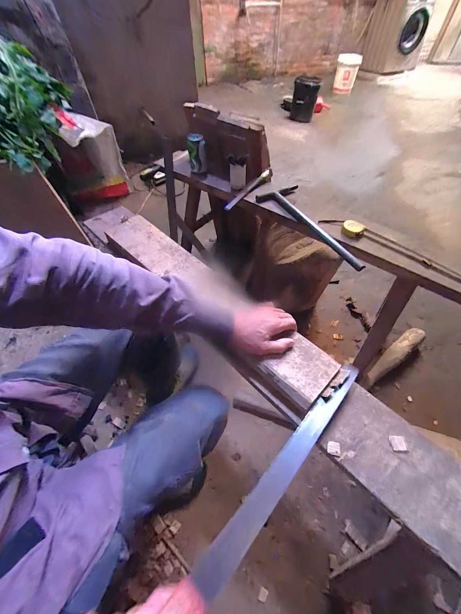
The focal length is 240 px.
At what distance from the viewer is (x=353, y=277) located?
123.7cm

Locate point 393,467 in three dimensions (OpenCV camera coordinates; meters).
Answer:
(0.247, 0.239, 0.353)

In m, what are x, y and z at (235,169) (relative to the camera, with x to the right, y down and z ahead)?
(0.021, -0.463, 0.778)

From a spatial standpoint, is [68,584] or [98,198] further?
[98,198]

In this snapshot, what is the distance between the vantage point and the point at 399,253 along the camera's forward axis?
0.64m

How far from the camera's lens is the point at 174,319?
387mm

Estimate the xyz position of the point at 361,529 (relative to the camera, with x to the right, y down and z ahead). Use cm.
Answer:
(36.5, 60.9, 65.6)

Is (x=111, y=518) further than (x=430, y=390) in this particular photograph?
No

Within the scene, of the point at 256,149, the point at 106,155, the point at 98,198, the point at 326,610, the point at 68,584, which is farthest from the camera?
the point at 98,198

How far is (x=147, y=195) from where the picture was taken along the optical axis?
1.66 m

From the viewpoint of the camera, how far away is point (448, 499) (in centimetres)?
33.3

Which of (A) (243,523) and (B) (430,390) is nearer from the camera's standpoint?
(A) (243,523)

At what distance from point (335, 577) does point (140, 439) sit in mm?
667

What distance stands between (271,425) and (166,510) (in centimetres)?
38.5

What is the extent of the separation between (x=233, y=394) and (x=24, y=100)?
1.21 metres

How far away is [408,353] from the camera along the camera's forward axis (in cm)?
91.1

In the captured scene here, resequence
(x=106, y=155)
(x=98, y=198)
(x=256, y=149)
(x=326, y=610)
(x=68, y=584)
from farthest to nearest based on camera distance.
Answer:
(x=98, y=198), (x=106, y=155), (x=256, y=149), (x=326, y=610), (x=68, y=584)

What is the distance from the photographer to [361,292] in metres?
1.16

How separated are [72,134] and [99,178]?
22.67 inches

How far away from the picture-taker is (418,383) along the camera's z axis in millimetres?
907

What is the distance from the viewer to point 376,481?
346 millimetres

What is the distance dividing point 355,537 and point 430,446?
1.592 feet

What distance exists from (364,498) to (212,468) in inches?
17.86
